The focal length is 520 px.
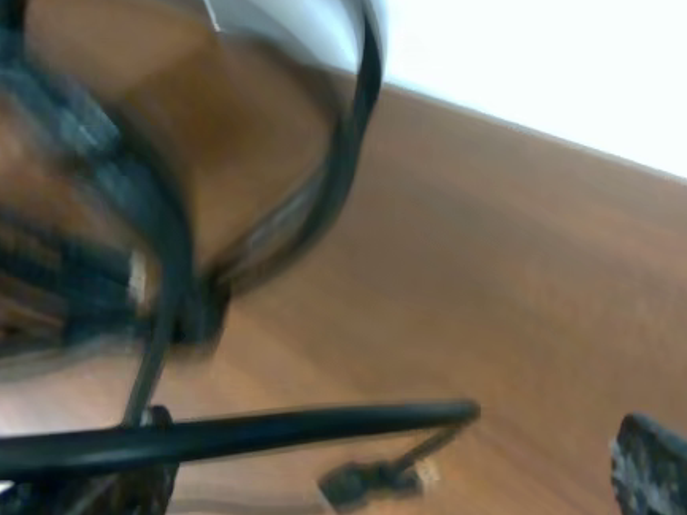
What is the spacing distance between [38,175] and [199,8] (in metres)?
0.426

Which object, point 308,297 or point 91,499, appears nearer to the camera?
point 91,499

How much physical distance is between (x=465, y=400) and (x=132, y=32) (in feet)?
2.788

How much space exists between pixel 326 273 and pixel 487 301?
0.186 meters

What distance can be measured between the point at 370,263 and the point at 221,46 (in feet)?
2.110

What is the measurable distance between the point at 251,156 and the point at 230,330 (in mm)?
298

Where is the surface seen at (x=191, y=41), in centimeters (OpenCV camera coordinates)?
(-28.9, -41.5, 102.3)

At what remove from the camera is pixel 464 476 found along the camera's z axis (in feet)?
1.391

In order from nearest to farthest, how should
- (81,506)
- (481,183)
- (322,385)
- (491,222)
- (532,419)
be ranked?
1. (81,506)
2. (532,419)
3. (322,385)
4. (491,222)
5. (481,183)

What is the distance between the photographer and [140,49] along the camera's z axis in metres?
0.957

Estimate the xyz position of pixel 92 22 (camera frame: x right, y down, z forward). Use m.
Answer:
(-0.405, -0.383, 0.883)

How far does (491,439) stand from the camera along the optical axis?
0.436 metres

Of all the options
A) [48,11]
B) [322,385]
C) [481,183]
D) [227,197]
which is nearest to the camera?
[322,385]

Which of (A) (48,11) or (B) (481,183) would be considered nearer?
(B) (481,183)

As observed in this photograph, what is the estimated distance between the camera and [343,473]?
0.450m

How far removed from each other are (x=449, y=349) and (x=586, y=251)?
0.190 m

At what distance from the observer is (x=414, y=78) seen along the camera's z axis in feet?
2.520

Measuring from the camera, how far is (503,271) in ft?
1.783

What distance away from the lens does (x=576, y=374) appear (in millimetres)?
454

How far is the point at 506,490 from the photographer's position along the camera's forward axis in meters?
0.409

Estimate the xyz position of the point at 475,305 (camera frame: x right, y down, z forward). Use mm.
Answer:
(138, 50, 525)

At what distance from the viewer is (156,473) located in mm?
90

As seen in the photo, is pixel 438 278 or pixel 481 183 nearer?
pixel 438 278
